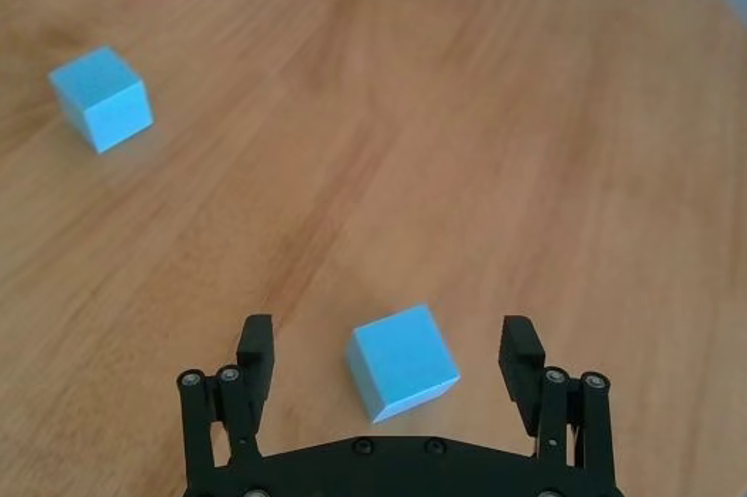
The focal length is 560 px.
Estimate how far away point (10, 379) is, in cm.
20.7
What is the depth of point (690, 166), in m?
0.314
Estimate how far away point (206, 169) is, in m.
0.270
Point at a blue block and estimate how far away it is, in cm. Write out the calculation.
Pixel: (399, 358)
Edge pixels: (355, 380), (443, 343)
Span in pixels = √((443 − 355)² + (380 − 343)²) = 95 px
True span ≈ 3.7 cm
Distance from the camera = focal length × true span ÷ span in pixels = 560 × 3.7 ÷ 95 = 21.8 cm
